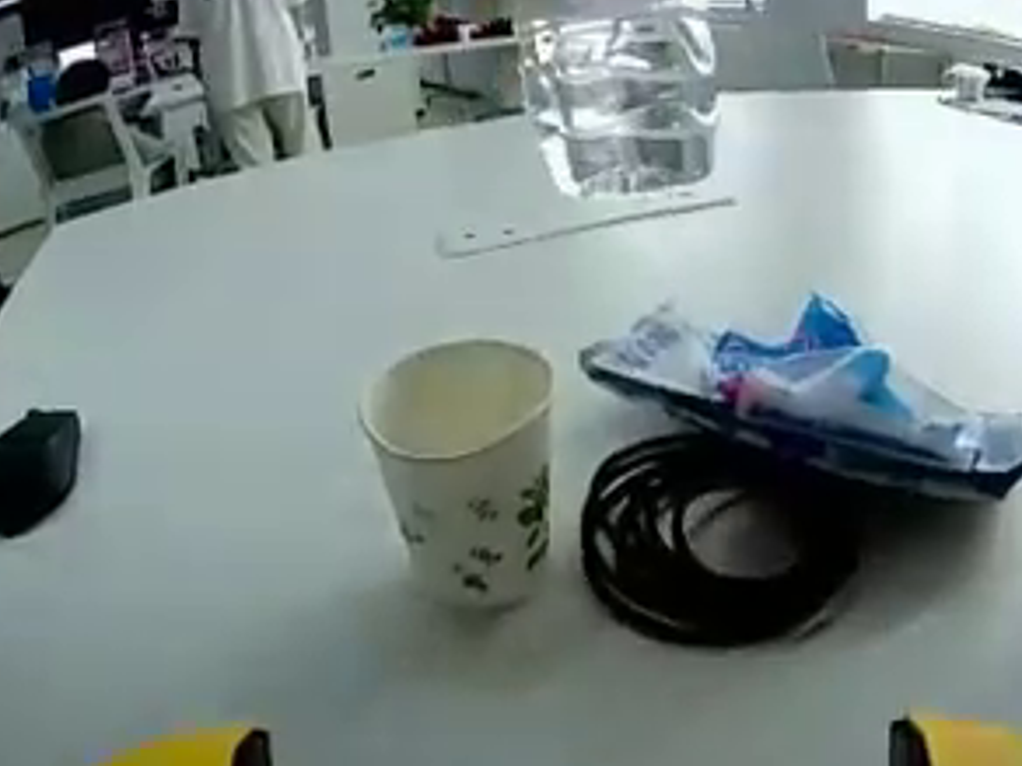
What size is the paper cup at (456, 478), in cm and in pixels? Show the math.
True size ~ 9.6 cm
Edges: (456, 344), (456, 603)
Size in pixels = 603 - 344 = 259 px
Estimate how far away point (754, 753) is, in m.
0.209
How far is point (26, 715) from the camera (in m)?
0.211
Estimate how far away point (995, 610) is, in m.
0.247
